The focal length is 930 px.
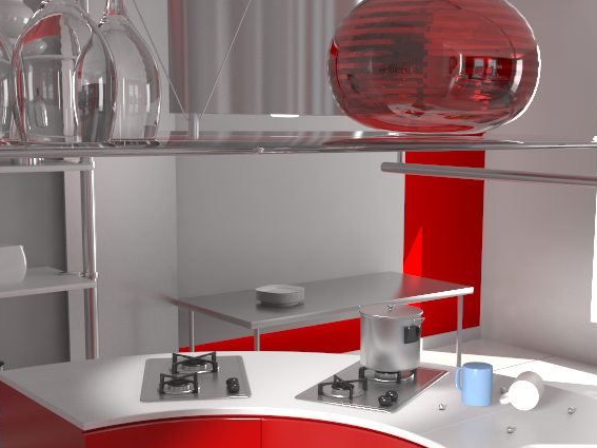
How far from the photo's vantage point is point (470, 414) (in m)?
2.41

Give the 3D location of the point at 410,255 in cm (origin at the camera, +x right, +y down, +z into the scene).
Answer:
(78, 22, 650)

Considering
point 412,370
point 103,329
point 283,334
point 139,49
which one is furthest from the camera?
point 283,334

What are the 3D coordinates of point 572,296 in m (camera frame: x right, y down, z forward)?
(1.89, 0.50, 6.31)

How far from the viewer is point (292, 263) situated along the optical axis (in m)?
5.51

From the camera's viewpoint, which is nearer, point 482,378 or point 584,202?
point 482,378

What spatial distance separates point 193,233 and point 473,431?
9.91 ft

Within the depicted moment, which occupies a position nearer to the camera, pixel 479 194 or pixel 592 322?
pixel 592 322

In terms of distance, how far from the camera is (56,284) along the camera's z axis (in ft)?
13.4

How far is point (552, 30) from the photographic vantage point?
632cm

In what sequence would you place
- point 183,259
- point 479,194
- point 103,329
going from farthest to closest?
point 479,194 > point 183,259 > point 103,329

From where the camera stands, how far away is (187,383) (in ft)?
8.64

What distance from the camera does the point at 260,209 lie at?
534 centimetres

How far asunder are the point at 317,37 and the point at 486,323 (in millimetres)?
4965

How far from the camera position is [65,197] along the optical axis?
15.0 feet

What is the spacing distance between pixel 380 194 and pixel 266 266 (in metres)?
0.95

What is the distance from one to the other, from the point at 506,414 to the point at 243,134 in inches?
69.1

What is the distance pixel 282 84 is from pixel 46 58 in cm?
184

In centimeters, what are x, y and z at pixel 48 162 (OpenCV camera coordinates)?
(-109, -27, 419)

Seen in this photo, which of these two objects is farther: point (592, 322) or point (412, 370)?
point (592, 322)

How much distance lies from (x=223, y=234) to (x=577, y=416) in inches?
121

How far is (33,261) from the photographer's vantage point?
15.0ft

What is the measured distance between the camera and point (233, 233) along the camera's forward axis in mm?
5245
